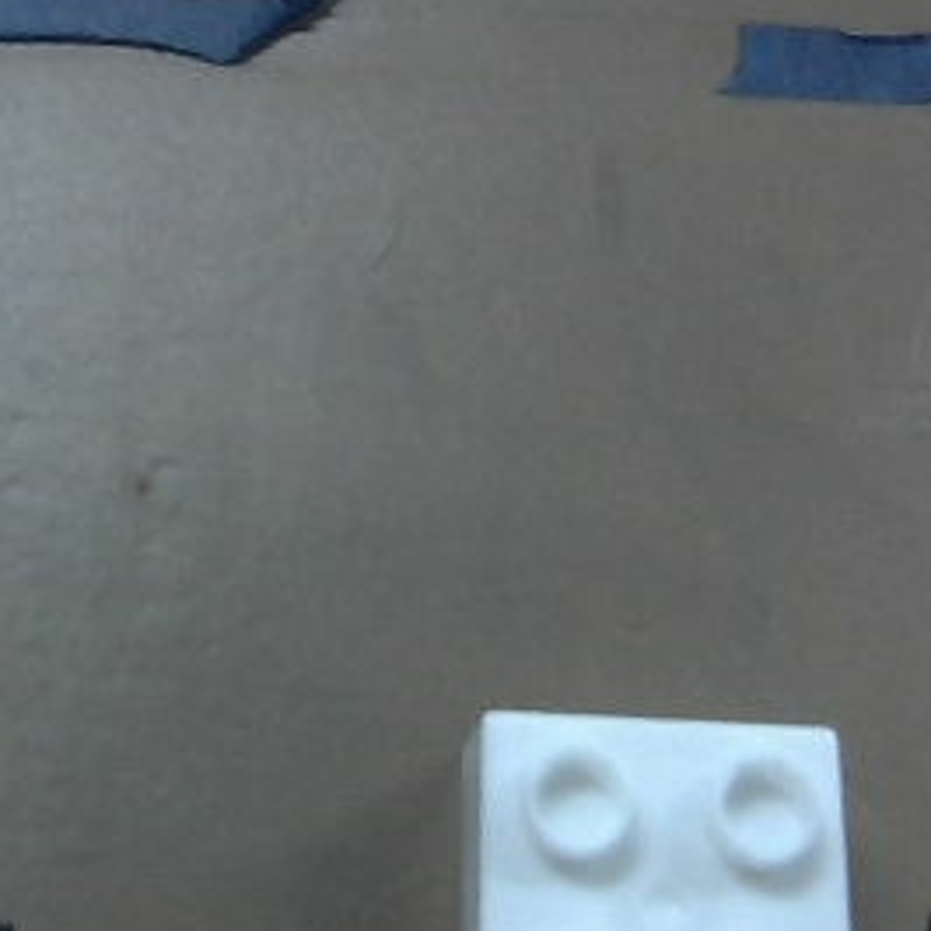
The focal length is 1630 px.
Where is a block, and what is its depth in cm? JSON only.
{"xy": [659, 862], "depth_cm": 14.1}
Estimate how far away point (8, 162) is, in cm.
18.8
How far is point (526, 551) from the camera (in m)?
0.172
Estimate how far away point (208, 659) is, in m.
0.167
